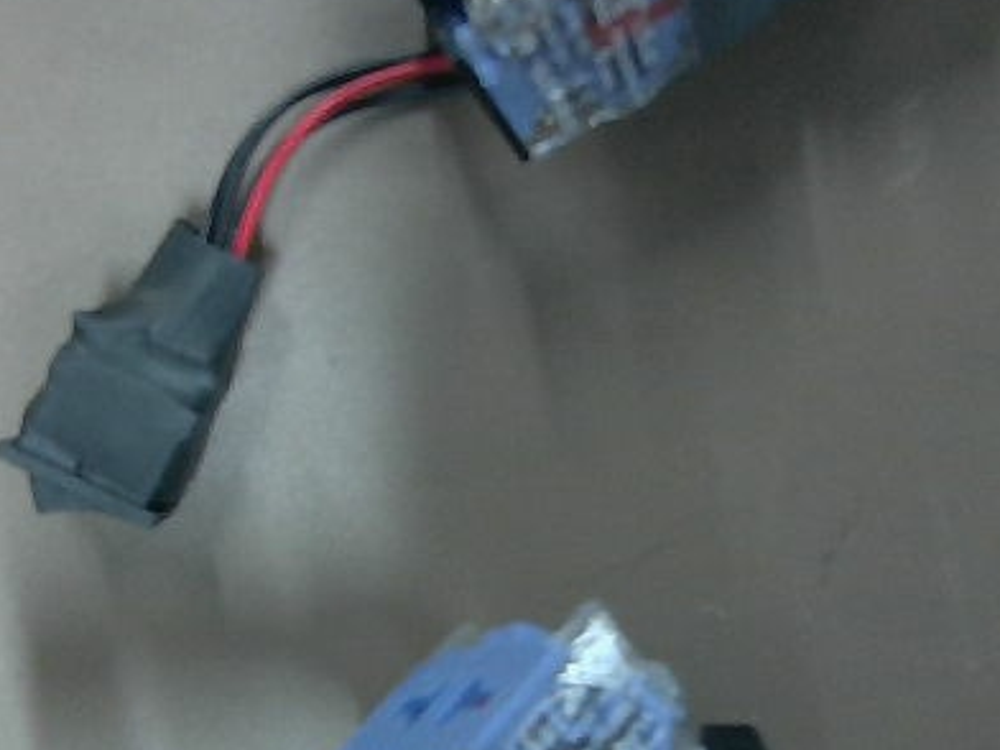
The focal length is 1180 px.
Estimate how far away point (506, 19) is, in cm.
11.8
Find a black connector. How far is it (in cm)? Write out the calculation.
Position in the image: (116, 432)
Edges: (67, 508), (220, 249)
Apparent size = sqrt((220 - 67)^2 + (508 - 249)^2) = 301 px
Real size: about 3.7 cm
Distance from the camera = focal length * real size / apparent size = 1180 * 3.7 / 301 = 14.5 cm
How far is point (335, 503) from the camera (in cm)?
15.8
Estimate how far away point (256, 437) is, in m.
0.158
